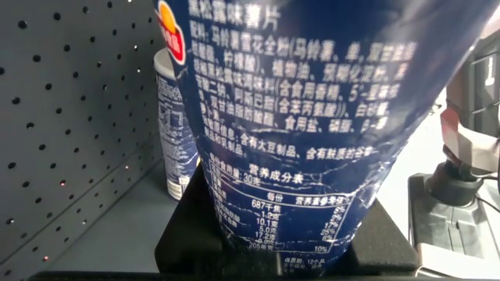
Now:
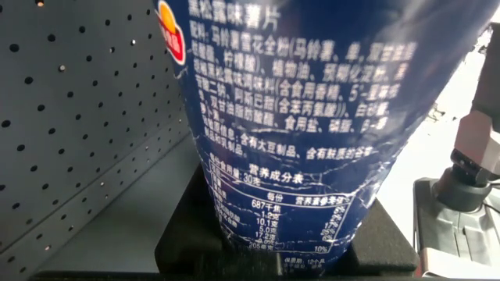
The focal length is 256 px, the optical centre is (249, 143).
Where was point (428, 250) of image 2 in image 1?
[422, 245]
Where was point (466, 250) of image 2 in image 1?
[460, 243]
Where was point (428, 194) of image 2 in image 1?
[422, 190]
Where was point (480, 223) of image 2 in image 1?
[472, 217]
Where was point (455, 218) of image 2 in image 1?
[449, 213]
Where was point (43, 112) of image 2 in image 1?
[59, 115]
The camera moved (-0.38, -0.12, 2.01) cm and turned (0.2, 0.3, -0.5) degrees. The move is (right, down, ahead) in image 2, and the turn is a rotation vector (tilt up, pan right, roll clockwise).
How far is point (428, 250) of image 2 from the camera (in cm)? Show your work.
Match in image 1: (422, 245)
Lens distortion: small
With the camera's turn undone = (422, 245) rotated by (-0.2, -0.3, 0.5) degrees = (419, 247)
Parallax in x = 419 - 428 = -9 px, too small to triangulate
Estimated depth ≈ 47.6 cm
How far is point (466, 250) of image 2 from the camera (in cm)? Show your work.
Match in image 1: (460, 243)
Lens distortion: small
With the camera's turn undone = (460, 243) rotated by (-0.2, -0.3, 0.5) degrees = (457, 245)
Parallax in x = 457 - 466 = -9 px, too small to triangulate
Estimated depth ≈ 48.7 cm
